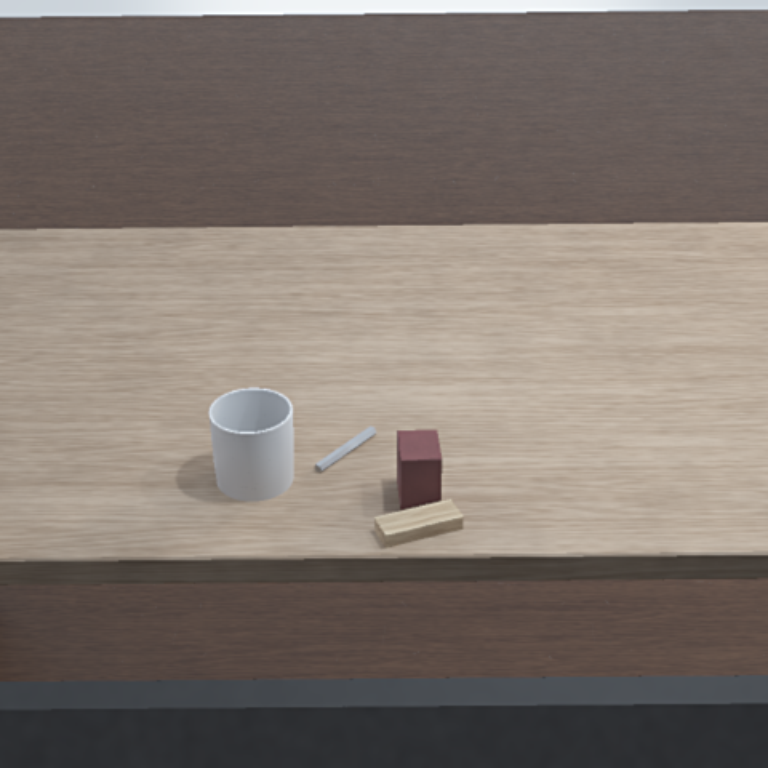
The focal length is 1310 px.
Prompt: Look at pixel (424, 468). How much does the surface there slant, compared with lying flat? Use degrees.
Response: 88 degrees.

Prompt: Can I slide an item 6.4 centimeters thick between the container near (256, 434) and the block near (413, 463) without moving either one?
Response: Yes.

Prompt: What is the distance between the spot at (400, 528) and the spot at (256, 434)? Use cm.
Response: 14.9 centimeters.

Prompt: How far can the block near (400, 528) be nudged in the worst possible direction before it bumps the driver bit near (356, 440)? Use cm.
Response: 9.6 centimeters.

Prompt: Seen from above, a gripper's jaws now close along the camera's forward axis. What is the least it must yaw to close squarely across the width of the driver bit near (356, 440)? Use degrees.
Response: 51 degrees.

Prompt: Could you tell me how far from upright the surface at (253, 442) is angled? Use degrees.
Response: 0 degrees.

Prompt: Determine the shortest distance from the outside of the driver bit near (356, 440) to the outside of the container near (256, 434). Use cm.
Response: 2.0 centimeters.

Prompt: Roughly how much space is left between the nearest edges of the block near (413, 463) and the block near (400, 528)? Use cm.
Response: 0.5 centimeters.

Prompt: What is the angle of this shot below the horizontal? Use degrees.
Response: 32 degrees.

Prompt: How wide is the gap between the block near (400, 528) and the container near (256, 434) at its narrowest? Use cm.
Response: 9.8 centimeters.

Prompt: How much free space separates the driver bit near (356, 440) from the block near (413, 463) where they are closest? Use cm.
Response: 6.0 centimeters.

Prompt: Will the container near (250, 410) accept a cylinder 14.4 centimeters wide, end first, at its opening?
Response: No.

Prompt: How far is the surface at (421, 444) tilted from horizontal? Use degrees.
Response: 0 degrees.

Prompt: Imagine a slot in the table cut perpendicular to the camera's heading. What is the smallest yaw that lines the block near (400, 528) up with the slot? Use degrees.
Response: 21 degrees.

